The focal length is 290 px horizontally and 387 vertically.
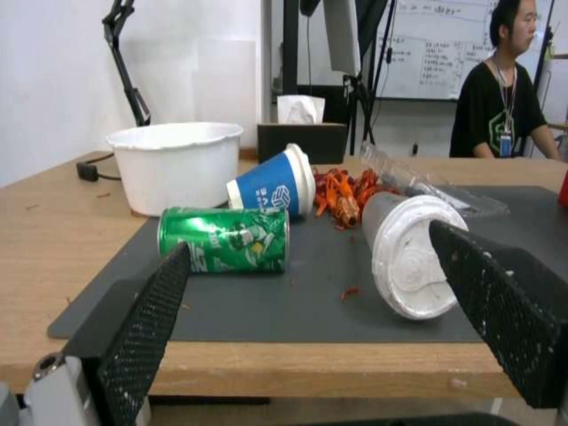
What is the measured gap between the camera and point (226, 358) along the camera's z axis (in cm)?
23.3

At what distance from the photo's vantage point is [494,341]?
85 millimetres

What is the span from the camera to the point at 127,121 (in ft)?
2.690

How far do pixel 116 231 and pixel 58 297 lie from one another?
5.34 inches

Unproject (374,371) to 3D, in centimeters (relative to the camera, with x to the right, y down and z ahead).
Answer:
(7.0, 9.1, 22.4)

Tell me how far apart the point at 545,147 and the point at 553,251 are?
6.083 ft

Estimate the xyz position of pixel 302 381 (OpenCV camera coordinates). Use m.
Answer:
(0.015, 0.097, 0.225)

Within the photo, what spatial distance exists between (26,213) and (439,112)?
3058mm

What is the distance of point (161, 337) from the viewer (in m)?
0.093

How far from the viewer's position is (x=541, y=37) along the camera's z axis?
2401 millimetres

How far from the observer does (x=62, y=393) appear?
59 mm

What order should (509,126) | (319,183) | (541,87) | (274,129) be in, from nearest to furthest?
1. (319,183)
2. (274,129)
3. (509,126)
4. (541,87)

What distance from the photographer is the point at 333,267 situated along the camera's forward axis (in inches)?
13.61

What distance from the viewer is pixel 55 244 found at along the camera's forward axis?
0.390 metres

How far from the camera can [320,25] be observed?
8.036 feet

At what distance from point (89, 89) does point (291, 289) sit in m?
0.801

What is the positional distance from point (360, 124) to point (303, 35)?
776 millimetres

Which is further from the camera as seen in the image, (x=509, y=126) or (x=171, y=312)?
(x=509, y=126)

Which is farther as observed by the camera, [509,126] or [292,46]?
[509,126]

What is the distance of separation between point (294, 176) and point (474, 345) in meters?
0.260

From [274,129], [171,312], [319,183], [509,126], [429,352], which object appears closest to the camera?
[171,312]

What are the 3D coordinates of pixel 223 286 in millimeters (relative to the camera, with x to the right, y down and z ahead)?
(-65, 57, 311)
